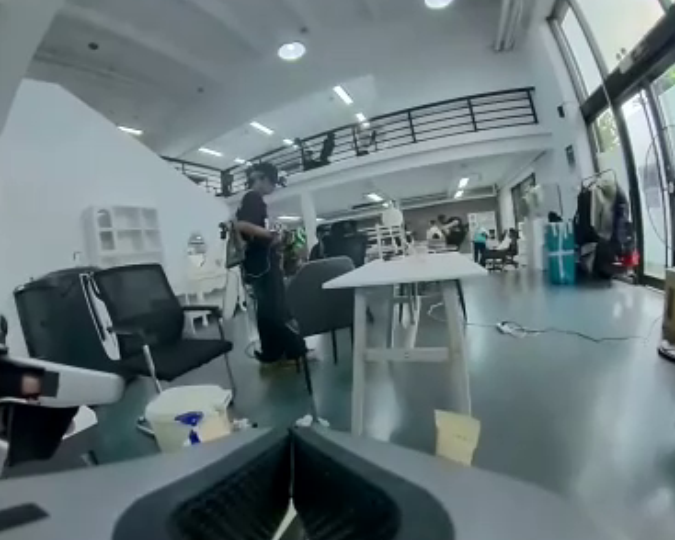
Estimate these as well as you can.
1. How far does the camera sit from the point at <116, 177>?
About 118.4 inches.
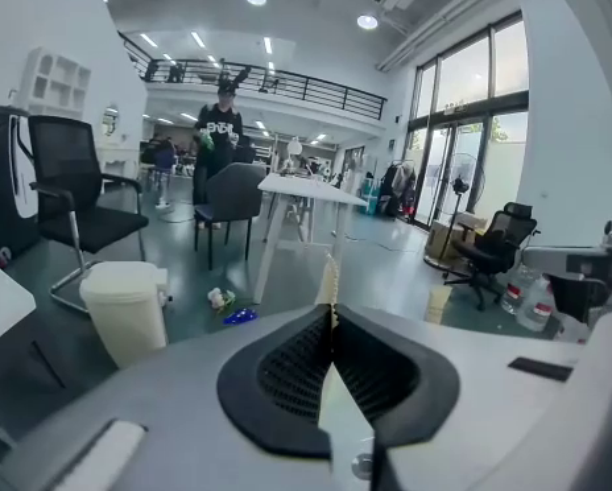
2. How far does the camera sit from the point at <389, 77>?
About 178.2 inches.
